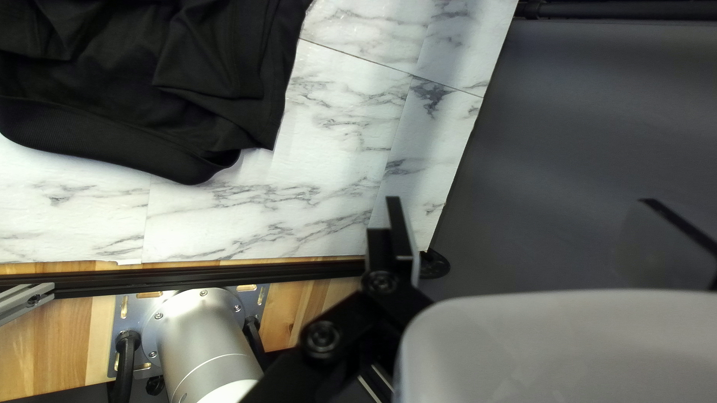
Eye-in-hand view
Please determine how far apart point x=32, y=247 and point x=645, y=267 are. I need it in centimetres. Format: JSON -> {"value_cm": 47.4}
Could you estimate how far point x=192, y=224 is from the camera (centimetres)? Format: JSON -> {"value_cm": 45.4}
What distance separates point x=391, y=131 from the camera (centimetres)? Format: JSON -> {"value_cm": 55.8}
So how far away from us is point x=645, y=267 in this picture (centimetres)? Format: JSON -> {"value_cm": 13.2}
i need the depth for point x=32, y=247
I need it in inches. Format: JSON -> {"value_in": 14.9}
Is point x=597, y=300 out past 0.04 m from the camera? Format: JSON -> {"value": true}
